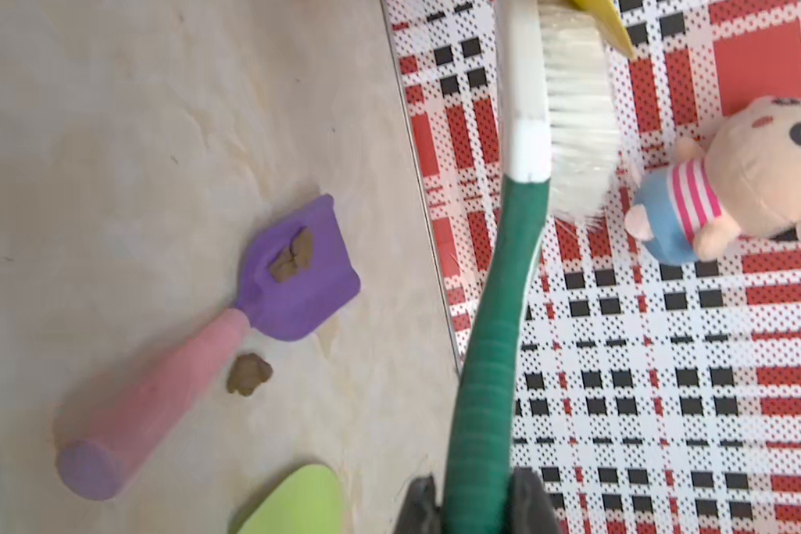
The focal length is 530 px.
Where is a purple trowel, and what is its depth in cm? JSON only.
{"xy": [286, 307], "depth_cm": 32.6}
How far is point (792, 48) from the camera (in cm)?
46.8
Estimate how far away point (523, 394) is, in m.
0.631
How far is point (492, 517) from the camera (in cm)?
8.0
